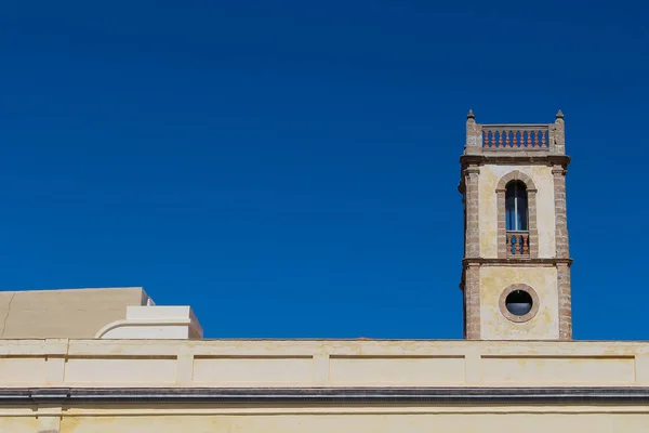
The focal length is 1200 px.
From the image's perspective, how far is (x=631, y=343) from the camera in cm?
2203

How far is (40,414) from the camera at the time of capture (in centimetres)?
2117

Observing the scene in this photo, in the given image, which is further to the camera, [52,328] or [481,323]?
[481,323]

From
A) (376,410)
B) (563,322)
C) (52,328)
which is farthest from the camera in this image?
(563,322)

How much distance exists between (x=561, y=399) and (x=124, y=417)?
7756mm

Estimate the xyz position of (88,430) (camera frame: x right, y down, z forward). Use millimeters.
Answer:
(-4165, 3765, 21203)

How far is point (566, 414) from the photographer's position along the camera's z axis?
2142cm

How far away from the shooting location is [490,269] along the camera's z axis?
3625 cm

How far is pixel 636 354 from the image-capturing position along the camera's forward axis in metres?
21.9

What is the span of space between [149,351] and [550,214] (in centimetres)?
1818

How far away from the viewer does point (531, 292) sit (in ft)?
118

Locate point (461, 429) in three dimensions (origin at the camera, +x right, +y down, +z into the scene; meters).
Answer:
(2.42, 3.76, 21.31)

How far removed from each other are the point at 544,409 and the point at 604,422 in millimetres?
1073

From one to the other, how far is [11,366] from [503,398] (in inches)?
348

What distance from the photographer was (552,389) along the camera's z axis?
70.2 feet

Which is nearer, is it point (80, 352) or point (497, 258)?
point (80, 352)

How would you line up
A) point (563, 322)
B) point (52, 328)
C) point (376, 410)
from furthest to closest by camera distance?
point (563, 322) → point (52, 328) → point (376, 410)

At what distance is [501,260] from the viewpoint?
119 ft

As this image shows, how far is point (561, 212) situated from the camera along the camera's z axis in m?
36.7

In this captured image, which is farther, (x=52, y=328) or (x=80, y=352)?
(x=52, y=328)

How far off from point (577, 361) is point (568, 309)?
1387 centimetres

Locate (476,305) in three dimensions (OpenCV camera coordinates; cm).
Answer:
(452, 265, 3575)

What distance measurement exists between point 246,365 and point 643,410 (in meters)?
7.14
